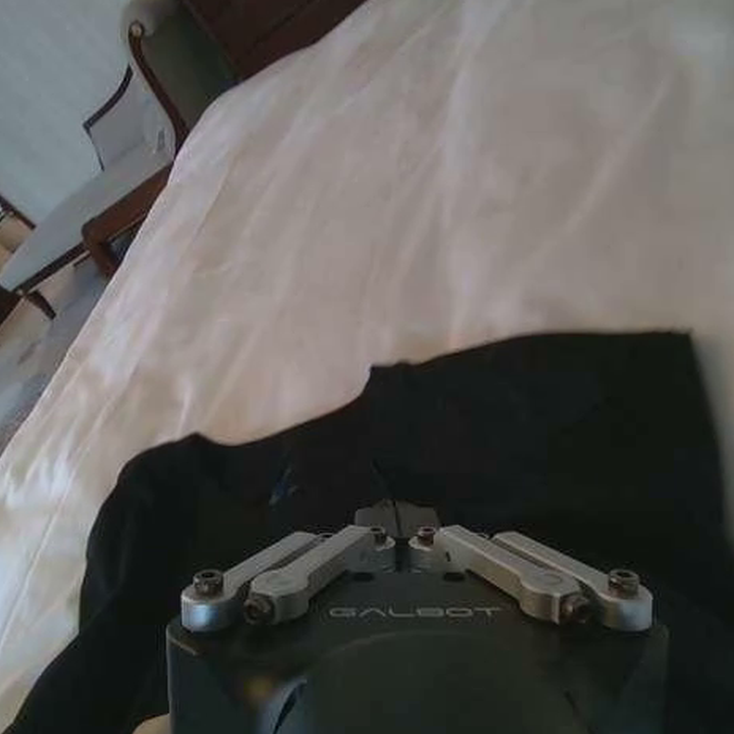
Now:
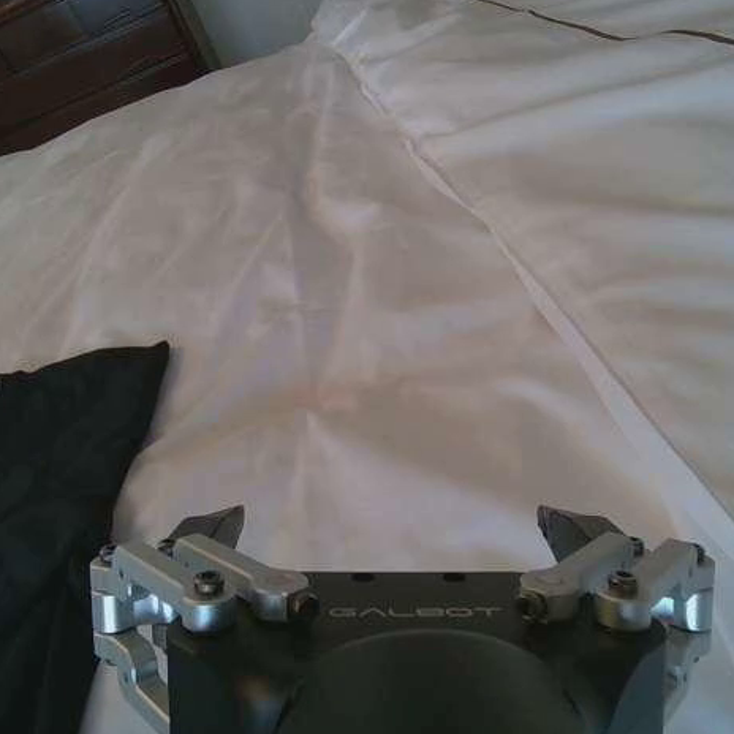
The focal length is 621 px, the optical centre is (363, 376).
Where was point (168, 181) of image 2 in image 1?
[536, 51]
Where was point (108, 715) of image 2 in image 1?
out of view
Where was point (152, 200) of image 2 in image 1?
[522, 82]
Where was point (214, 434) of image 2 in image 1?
out of view
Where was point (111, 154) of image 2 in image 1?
[419, 31]
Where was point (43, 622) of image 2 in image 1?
out of view
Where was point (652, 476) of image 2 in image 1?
out of view
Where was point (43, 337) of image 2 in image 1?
[419, 306]
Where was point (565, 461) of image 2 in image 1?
out of view
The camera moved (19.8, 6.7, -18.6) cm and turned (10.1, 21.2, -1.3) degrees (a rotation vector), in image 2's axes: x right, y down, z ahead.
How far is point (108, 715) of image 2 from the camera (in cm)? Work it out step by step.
Same point in image 1: out of view, so can't triangulate
Estimated depth ≈ 29.4 cm
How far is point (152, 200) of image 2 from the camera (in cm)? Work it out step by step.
Same point in image 1: (522, 82)
Lens distortion: small
Without the rotation = (522, 82) rotated by (-10.1, -21.2, 1.3) degrees = (290, 214)
Disparity in x = 290 - 152 = 138 px
Pixels from centre = 290 - 363 = -73 px
Depth = (focal length * move right - pixels from centre * move ahead) / disparity = (621 * 19.8 - (-73) * (-18.6)) / 138 = (12295.8 - 1357.8) / 138 = 10938 / 138 = 79.3 cm
